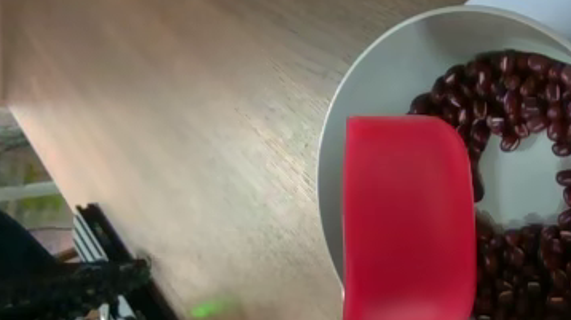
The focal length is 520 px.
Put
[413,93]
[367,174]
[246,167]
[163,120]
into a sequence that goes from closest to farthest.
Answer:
[367,174]
[413,93]
[246,167]
[163,120]

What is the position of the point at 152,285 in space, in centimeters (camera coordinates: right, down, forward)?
(-14.0, 13.5, 56.3)

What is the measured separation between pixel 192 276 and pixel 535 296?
368mm

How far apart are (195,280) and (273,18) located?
0.835 ft

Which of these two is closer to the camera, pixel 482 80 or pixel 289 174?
pixel 482 80

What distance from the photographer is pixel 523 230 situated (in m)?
0.176

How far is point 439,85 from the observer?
191 mm

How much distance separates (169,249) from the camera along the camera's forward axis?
1.691 feet

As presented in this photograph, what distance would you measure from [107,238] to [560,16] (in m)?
0.560

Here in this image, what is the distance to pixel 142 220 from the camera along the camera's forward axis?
55.7cm

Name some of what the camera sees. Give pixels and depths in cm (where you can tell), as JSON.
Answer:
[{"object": "white bowl", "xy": [329, 123], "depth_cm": 19.2}, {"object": "red scoop", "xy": [407, 225]}]

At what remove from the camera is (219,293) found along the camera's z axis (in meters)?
0.451

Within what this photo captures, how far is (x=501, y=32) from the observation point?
0.160 metres

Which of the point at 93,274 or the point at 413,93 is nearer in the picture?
the point at 413,93

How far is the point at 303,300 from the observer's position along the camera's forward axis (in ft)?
1.174

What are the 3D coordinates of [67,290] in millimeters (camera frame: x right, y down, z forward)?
(-91, 56, 227)

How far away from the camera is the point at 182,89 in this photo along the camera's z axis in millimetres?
454

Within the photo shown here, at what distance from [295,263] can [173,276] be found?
0.654 feet
